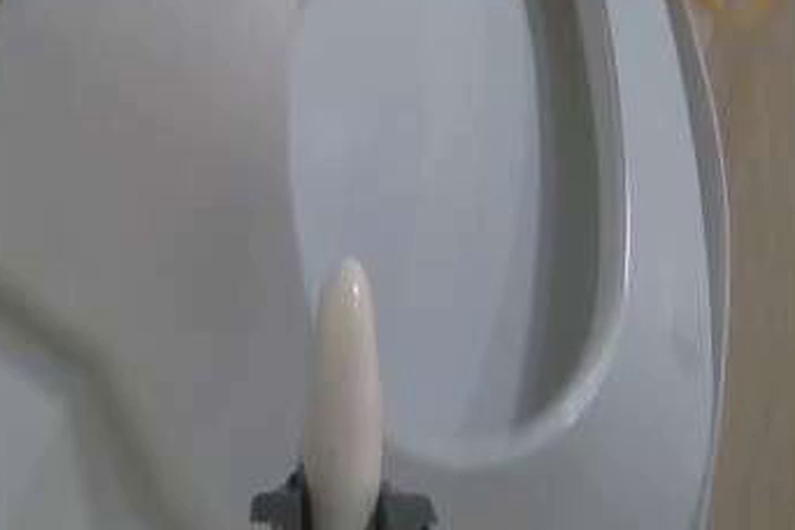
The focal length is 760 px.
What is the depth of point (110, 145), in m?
0.278
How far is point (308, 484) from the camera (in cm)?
19.7
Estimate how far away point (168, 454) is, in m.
0.303
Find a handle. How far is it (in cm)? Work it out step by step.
Pixel: (347, 387)
Edges: (305, 431), (382, 431)
Span in the image = 382 − 305 = 77 px
True span ≈ 2.0 cm
Depth = focal length × true span ÷ span in the image = 760 × 2.0 ÷ 77 = 19.7 cm
